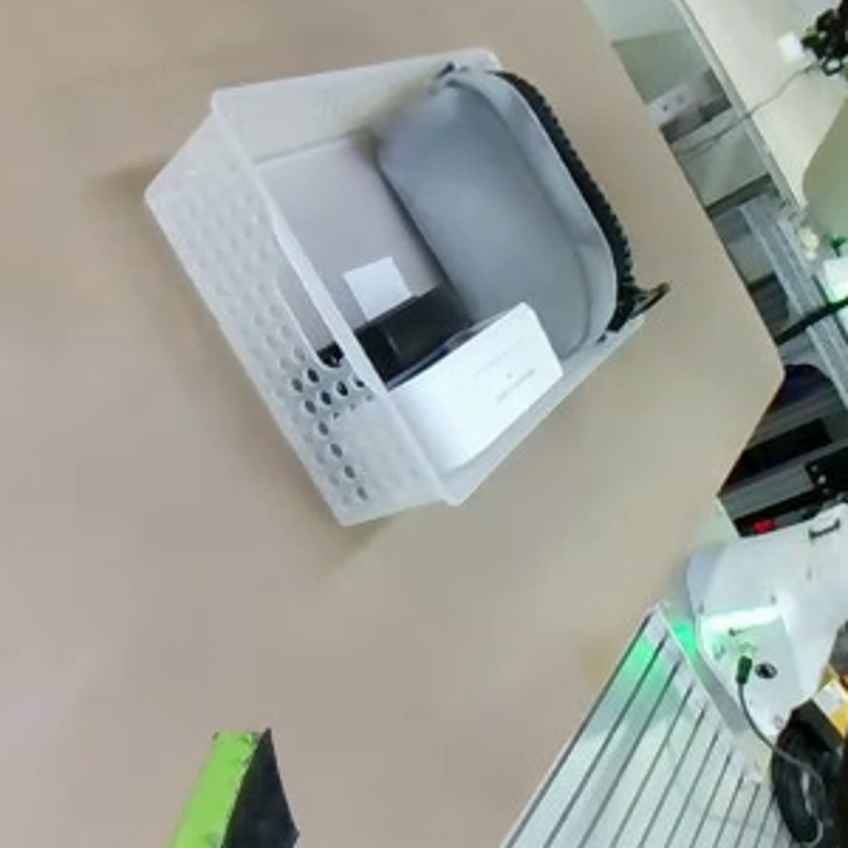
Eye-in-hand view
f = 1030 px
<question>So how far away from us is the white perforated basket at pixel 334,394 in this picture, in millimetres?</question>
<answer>460 mm.</answer>
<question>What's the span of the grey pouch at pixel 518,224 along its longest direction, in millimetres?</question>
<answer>180 mm.</answer>
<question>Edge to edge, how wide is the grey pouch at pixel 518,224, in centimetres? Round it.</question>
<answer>10 cm.</answer>
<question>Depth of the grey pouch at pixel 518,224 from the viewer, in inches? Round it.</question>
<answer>24 in.</answer>
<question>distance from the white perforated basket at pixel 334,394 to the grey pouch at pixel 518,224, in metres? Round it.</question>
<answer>0.21 m.</answer>
